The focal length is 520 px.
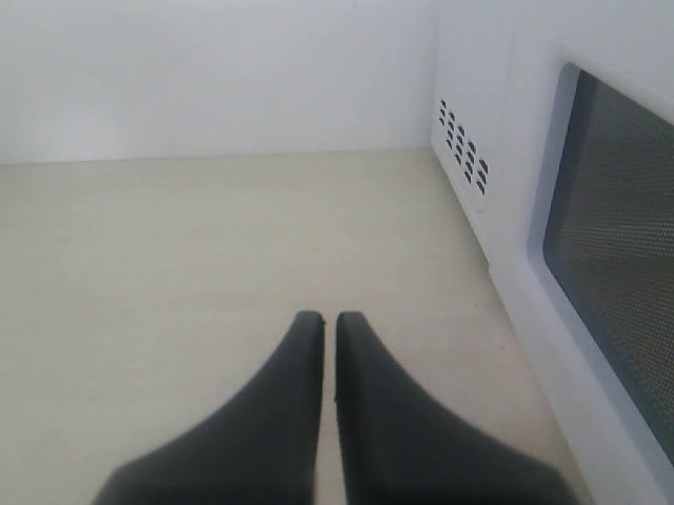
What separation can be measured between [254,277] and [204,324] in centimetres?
6.7

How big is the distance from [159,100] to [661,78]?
0.554 metres

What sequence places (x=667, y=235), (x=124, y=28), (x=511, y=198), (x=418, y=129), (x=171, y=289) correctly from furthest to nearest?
1. (x=418, y=129)
2. (x=124, y=28)
3. (x=171, y=289)
4. (x=511, y=198)
5. (x=667, y=235)

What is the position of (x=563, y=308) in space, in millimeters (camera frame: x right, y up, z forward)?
(134, -47, 306)

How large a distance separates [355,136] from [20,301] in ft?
1.342

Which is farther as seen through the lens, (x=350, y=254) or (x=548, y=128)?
(x=350, y=254)

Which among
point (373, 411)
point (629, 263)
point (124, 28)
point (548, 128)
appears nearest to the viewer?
point (373, 411)

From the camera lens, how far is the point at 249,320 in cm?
41.3

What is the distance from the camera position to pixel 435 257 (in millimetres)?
479

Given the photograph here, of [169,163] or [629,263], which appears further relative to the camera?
[169,163]

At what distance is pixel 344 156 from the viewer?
67.3cm

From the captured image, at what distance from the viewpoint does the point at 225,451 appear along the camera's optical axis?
0.061 m

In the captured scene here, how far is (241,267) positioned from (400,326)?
15.8 cm

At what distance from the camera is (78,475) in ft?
1.001

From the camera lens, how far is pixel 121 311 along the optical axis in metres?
0.426

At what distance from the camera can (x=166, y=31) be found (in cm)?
58.4

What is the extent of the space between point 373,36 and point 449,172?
0.588 ft

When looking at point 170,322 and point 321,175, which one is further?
point 321,175

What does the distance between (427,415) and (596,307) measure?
24.9 cm

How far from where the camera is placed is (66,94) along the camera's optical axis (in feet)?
2.043

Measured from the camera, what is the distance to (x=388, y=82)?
24.64 inches

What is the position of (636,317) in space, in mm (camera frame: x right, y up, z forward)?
(142, -42, 247)

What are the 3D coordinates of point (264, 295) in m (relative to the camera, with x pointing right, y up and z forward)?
(-0.059, -0.056, 0.439)
